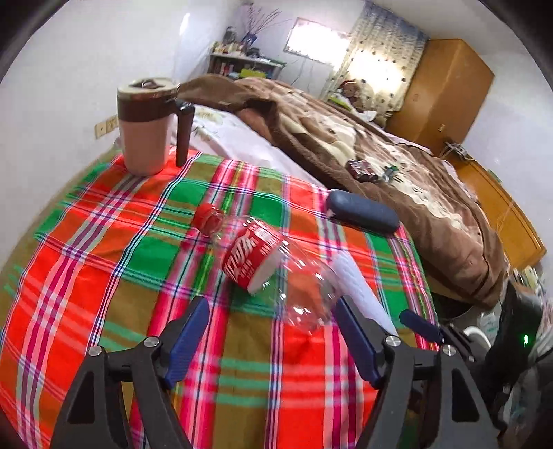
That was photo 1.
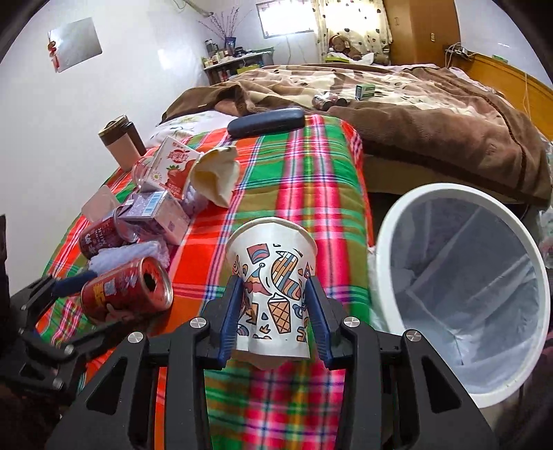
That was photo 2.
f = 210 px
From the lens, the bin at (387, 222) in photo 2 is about 17.2 cm away.
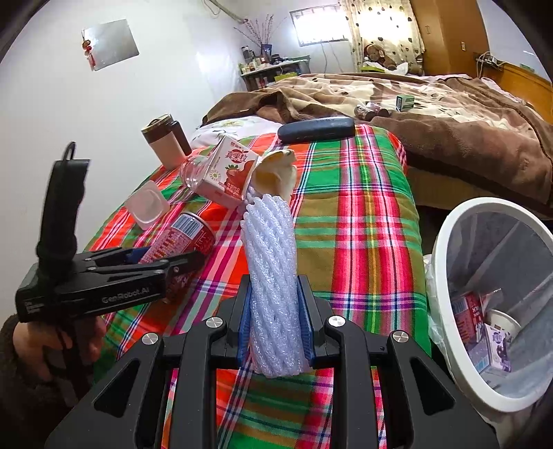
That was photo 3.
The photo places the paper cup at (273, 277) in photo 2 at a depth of 11.1 cm.
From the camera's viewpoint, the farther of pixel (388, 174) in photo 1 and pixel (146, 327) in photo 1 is pixel (388, 174) in photo 1.
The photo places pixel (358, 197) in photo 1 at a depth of 32.4 cm.
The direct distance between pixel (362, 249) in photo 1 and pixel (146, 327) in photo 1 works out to 27.6 cm.
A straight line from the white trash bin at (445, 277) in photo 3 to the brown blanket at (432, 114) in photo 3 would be 74.3 cm long.
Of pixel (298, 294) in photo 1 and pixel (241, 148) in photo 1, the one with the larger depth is pixel (241, 148) in photo 1.
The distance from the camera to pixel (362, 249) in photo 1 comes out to 28.2 cm.
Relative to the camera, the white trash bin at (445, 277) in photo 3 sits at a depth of 12.3 cm.
